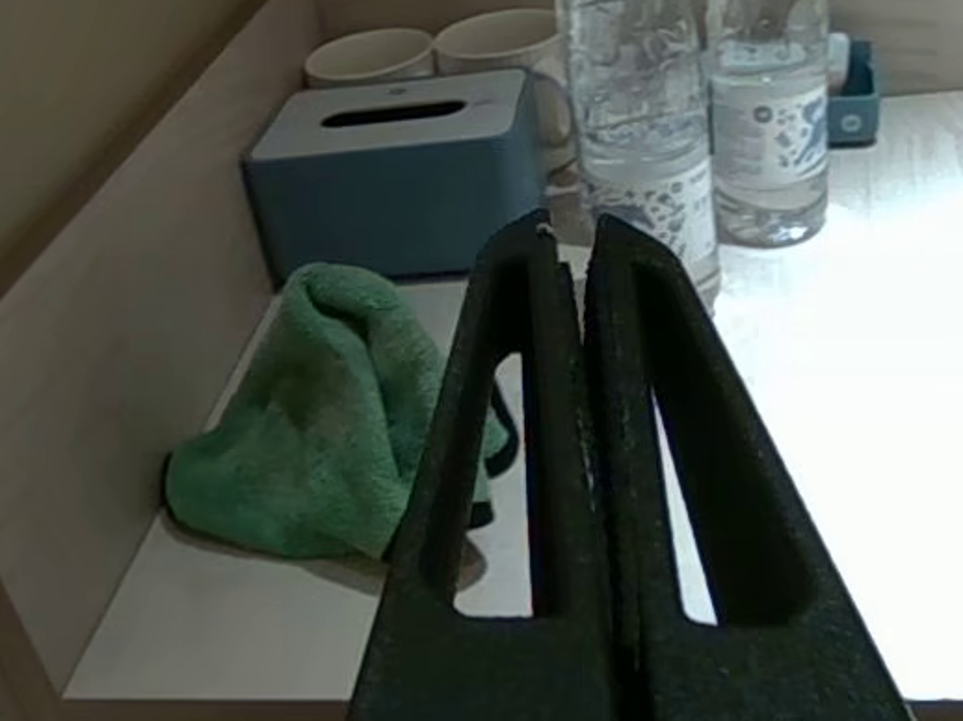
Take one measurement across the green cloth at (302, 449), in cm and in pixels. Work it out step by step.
True span ≈ 13.7 cm
Edges: (256, 552), (381, 275)
Apparent span = √((381 − 256)² + (552 − 275)²) = 304 px
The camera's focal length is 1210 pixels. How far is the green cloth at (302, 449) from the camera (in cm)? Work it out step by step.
Distance from the camera = focal length × true span ÷ apparent span = 1210 × 13.7 ÷ 304 = 54.5 cm
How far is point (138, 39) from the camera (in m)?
0.622
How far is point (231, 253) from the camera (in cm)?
69.1
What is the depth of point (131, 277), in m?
0.573
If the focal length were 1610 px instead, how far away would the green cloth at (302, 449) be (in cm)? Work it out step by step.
Distance from the camera = focal length × true span ÷ apparent span = 1610 × 13.7 ÷ 304 = 72.6 cm
